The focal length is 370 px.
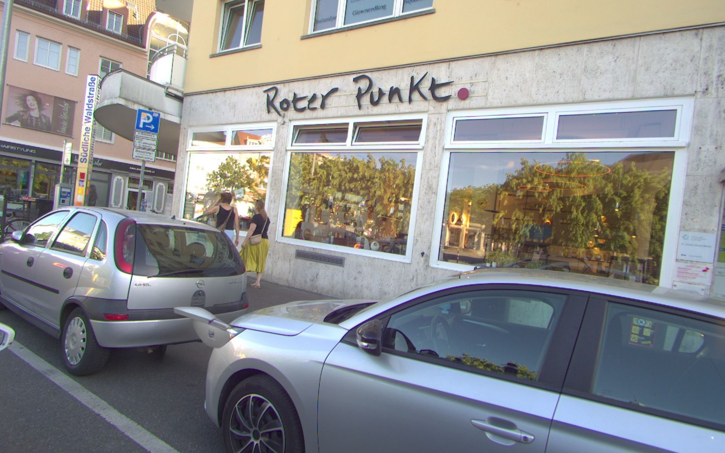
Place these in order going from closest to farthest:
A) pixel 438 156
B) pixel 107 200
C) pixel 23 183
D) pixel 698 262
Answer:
pixel 698 262, pixel 438 156, pixel 107 200, pixel 23 183

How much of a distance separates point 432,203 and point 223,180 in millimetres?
7290

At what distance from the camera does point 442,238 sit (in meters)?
6.49

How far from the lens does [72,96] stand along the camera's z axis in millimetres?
22334

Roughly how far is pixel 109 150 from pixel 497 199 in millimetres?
24037

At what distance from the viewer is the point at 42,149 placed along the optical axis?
70.9 ft

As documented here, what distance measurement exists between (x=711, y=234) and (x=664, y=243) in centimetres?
141

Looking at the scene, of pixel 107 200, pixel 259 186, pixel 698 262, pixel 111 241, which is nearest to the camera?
pixel 111 241

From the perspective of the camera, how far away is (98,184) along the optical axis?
23.7m

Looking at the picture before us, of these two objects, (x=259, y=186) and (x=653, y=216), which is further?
(x=259, y=186)

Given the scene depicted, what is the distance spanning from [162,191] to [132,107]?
1823cm

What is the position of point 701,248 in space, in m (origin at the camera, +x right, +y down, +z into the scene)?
(4.21, 0.14, 4.65)

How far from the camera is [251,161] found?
15.3 m

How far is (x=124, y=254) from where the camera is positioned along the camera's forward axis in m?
3.22

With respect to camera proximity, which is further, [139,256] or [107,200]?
[107,200]

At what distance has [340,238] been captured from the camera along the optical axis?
1058 cm

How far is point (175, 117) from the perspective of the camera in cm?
1019

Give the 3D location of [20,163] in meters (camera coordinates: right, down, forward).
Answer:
(-20.10, -4.14, 21.77)

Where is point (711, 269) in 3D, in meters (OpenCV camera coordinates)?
(4.28, 0.39, 4.59)

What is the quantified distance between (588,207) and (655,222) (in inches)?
324

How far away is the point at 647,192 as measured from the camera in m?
8.42

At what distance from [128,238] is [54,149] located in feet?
82.3
